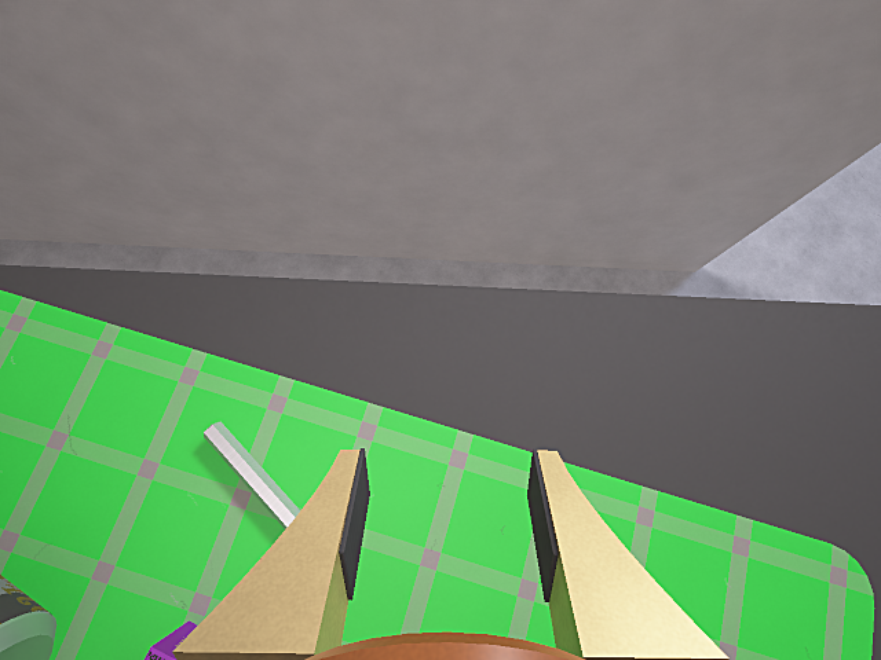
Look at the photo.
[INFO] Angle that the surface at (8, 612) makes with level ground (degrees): 89 deg
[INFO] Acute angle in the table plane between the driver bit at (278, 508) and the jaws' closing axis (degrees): 44 deg
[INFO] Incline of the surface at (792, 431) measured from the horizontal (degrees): 0 deg
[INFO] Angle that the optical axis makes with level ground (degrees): 75 deg
